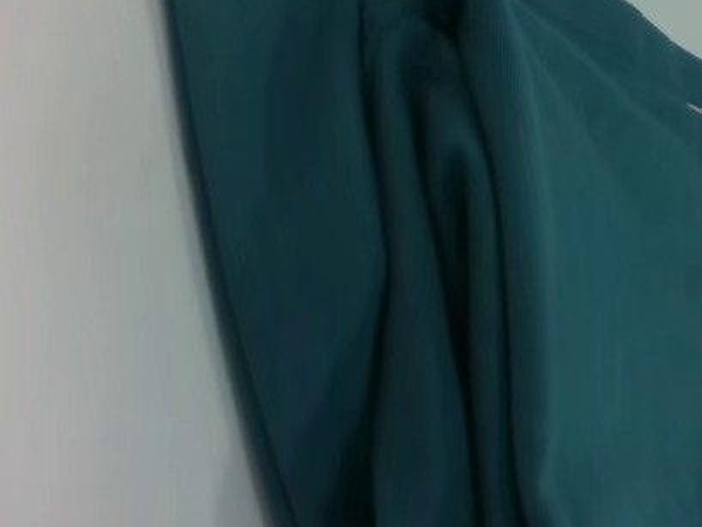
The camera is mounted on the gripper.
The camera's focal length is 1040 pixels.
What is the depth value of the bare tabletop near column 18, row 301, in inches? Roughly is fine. About 7 inches
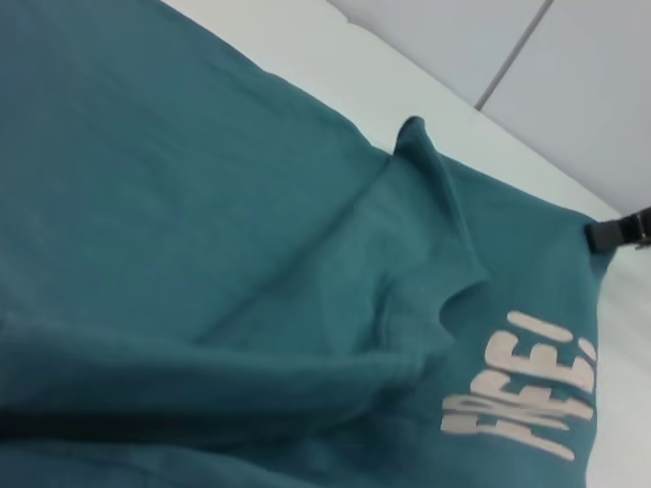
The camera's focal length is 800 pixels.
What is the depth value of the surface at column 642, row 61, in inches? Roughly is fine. About 32 inches
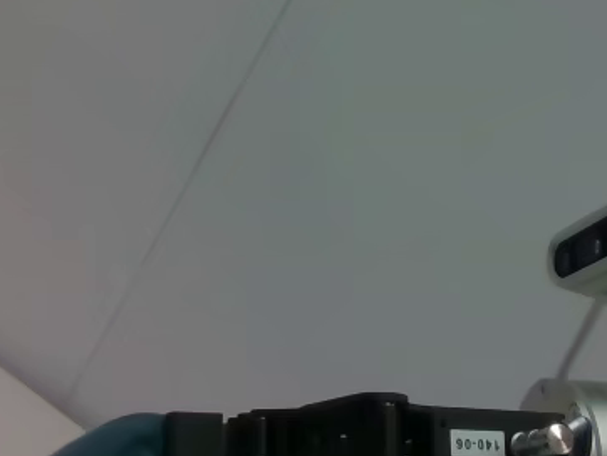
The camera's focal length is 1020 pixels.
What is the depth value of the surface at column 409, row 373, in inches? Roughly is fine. About 33 inches
